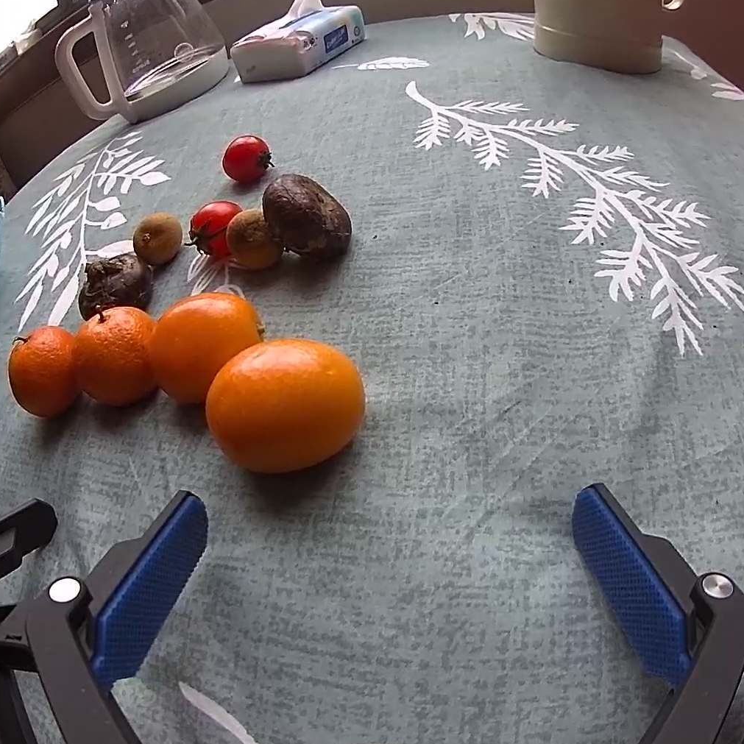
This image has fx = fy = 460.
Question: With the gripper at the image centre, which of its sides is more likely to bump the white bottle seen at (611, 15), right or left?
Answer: right

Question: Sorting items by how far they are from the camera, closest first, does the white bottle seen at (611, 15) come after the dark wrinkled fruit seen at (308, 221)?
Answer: yes

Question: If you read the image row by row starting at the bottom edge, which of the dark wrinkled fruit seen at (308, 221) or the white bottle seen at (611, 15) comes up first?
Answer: the dark wrinkled fruit

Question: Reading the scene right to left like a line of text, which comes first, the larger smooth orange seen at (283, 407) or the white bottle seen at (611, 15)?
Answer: the white bottle

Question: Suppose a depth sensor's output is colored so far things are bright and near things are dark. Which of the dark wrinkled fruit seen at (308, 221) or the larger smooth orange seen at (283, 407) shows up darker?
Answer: the larger smooth orange

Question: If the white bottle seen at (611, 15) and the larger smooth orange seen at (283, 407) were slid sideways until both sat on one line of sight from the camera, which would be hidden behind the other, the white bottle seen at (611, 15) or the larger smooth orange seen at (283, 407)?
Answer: the white bottle

